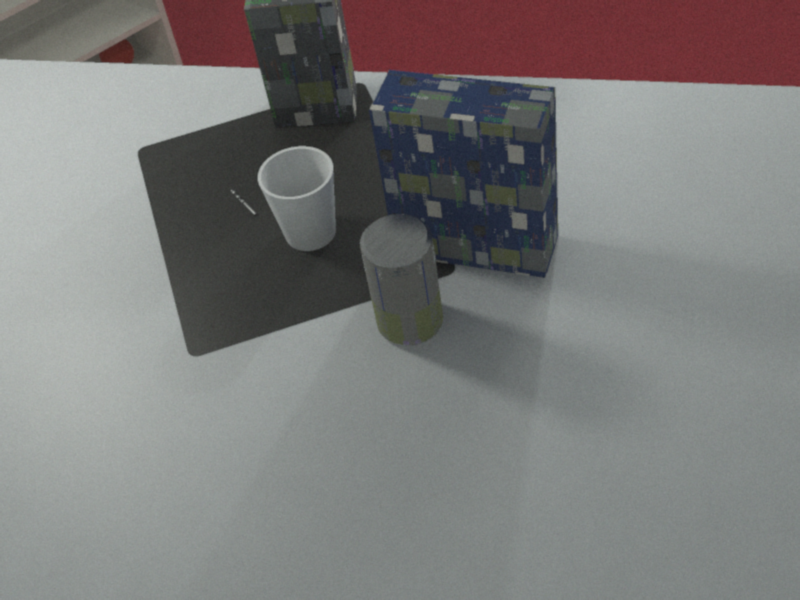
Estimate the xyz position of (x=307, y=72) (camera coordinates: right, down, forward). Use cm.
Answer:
(-10.4, -25.5, 128.3)

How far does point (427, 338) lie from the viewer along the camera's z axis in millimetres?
1104

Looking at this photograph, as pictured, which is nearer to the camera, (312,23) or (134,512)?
(134,512)

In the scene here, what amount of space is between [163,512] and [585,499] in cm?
37.3

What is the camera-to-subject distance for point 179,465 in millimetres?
1050

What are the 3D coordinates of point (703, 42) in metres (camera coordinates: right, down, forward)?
(0.723, -0.614, 2.723)

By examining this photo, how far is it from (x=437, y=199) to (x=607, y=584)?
396 millimetres

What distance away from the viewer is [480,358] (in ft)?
3.574

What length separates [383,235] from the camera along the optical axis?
1.040 metres

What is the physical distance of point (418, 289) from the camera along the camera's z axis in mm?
1048

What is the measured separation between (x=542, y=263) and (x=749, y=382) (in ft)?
0.747

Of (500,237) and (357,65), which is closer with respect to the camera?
(500,237)

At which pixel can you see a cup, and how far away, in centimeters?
(303, 212), 115.4 centimeters

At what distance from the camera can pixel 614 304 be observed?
3.651 feet

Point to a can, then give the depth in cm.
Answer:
(402,279), 103.2 cm

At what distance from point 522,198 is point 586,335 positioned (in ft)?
0.478

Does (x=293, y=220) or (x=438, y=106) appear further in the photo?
(x=293, y=220)

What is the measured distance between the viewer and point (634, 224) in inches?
46.40

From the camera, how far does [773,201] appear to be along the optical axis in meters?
1.176
